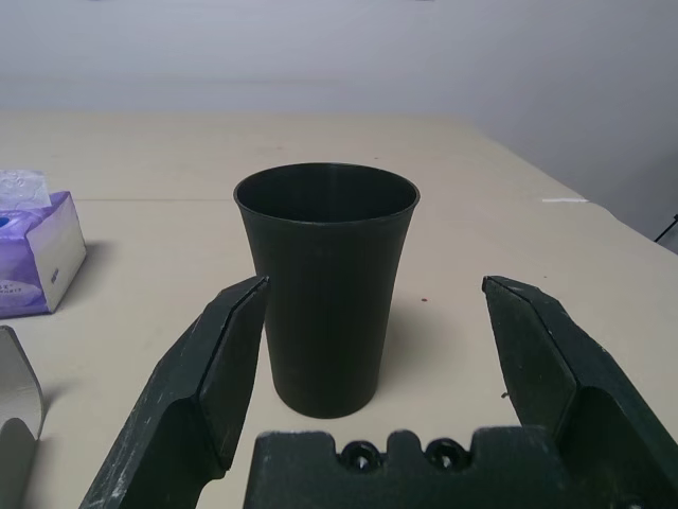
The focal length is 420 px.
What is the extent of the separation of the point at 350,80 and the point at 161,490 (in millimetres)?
1157

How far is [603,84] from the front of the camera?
1.31m

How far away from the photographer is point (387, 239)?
170 mm

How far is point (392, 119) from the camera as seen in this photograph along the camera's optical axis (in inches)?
40.69

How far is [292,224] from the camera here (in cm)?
15.4

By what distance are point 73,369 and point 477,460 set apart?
0.845 ft

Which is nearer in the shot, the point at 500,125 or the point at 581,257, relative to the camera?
the point at 581,257

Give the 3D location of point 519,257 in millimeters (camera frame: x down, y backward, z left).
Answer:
(2, -384, -172)

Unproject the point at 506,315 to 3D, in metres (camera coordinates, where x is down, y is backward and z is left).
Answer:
(0.016, -0.107, -0.045)

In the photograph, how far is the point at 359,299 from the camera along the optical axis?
18.0 cm

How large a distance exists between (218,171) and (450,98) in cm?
85.7

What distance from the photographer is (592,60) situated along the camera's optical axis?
49.33 inches

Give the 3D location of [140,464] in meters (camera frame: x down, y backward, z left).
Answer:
(0.032, -0.064, 0.030)

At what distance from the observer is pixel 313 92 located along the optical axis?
1108 millimetres

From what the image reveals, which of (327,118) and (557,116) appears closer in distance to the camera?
(327,118)

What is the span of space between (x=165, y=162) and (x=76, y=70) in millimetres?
598

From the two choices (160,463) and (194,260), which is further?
(194,260)

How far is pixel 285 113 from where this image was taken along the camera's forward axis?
3.464ft

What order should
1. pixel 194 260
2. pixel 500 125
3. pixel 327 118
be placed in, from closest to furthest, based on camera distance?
1. pixel 194 260
2. pixel 327 118
3. pixel 500 125

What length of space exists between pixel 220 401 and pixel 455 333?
0.735 ft

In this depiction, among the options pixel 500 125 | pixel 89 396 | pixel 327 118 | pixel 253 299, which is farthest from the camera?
pixel 500 125

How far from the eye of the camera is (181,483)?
76mm

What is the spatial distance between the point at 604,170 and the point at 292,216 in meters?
1.67
